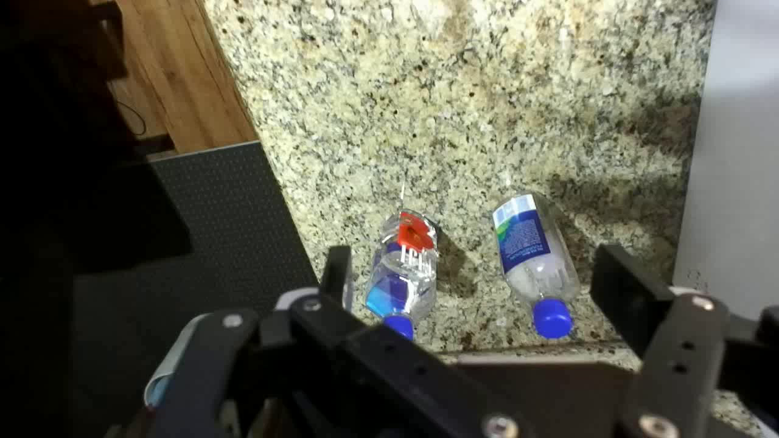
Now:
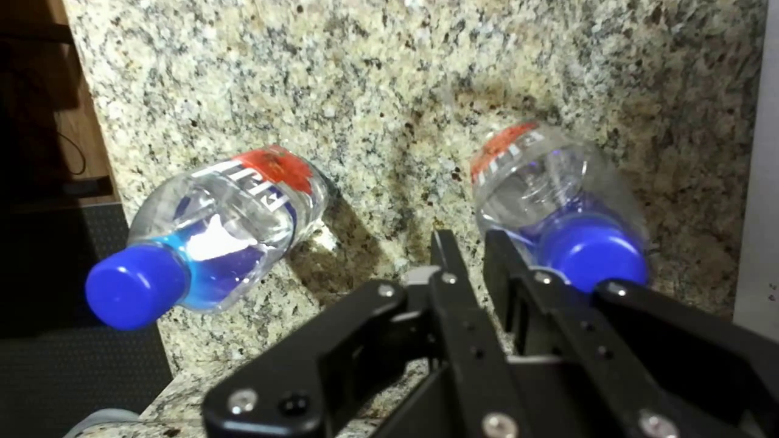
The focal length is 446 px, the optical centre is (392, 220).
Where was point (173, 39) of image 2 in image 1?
[334, 155]
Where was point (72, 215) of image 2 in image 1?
[144, 170]
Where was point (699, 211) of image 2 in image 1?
[655, 225]
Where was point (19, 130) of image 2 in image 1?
[80, 101]
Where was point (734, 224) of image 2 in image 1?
[675, 230]
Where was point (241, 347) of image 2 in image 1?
hidden
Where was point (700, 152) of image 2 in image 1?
[656, 197]
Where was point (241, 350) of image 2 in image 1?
hidden
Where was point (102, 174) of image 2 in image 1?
[162, 132]
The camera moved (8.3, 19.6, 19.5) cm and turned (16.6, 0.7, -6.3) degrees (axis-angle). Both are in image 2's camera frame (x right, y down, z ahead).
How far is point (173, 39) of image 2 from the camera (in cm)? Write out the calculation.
In image 1: (334, 155)
Lens distortion: small
Without the rotation = (334, 155) rotated by (-16.6, -0.7, 6.3) degrees = (329, 279)
Disparity in y = 279 - 39 = 240 px
Pixels from centre = 279 - 220 = 59 px
Depth = (focal length * move down - pixels from centre * move ahead) / disparity = (446 * 19.6 - 59 * 19.5) / 240 = (8741.6 - 1150.5) / 240 = 7591.1 / 240 = 31.6 cm
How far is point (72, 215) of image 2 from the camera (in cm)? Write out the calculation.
In image 1: (144, 170)
Lens distortion: small
Without the rotation = (144, 170) rotated by (-16.6, -0.7, 6.3) degrees = (136, 272)
Disparity in x = 136 - 72 = 64 px
Pixels from centre = 136 - 392 = -256 px
Depth = (focal length * move right - pixels from centre * move ahead) / disparity = (446 * 8.3 - (-256) * 19.5) / 64 = (3701.8 - (-4992)) / 64 = 8693.8 / 64 = 135.8 cm
